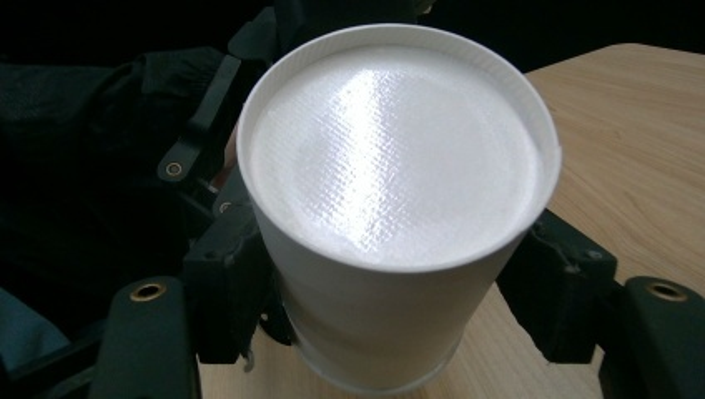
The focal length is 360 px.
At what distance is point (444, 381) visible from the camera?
0.196 metres

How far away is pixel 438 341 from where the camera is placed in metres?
0.082

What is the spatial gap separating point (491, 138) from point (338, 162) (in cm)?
3.1

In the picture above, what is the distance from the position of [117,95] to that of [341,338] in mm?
302

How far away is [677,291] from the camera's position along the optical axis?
6.4 centimetres

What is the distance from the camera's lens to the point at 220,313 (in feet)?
0.225

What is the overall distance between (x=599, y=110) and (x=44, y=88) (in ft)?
1.692

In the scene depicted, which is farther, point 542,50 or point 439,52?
point 542,50

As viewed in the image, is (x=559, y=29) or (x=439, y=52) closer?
(x=439, y=52)

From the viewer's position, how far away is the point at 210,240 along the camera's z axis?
0.242 ft

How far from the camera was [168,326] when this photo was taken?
58 millimetres

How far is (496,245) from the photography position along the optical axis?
0.202 ft

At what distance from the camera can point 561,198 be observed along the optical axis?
0.945ft

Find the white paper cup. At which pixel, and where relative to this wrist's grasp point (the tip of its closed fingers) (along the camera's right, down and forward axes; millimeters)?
(391, 216), offset (-2, -3, -46)

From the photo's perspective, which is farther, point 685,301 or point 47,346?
point 47,346

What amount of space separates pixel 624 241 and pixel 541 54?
785mm

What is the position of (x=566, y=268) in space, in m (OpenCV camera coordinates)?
(0.040, 0.013, 0.068)

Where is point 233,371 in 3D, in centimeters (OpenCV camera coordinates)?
(-7.8, 11.3, 23.6)
